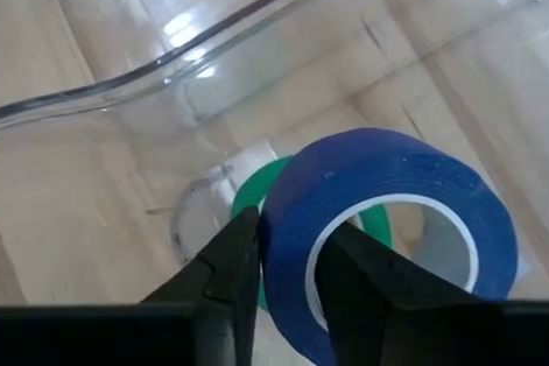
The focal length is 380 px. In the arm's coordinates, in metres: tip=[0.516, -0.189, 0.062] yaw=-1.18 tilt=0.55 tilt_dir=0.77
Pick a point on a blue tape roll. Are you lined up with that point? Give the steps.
Blue tape roll: pixel (399, 184)
Spot straight below the gripper: (289, 221)
Offset right in the image ≈ 0.028 m
Offset up in the image ≈ 0.009 m
Image right, in the arm's axes = (cos(yaw), sin(yaw)) = (cos(-1.18), sin(-1.18)) = (0.381, -0.925)
Image up, in the arm's axes = (-sin(yaw), cos(yaw)) = (0.925, 0.381)
Move = offset right * image right + offset up * image up = 0.028 * (0.381, -0.925) + 0.009 * (0.925, 0.381) = (0.019, -0.022) m
New position = tip + move = (0.516, -0.189) + (0.019, -0.022) = (0.535, -0.211) m
Distance to move = sqrt(0.019^2 + (-0.022)^2) = 0.029 m
Lined up (within 0.02 m)? 0.029 >= 0.02, so no
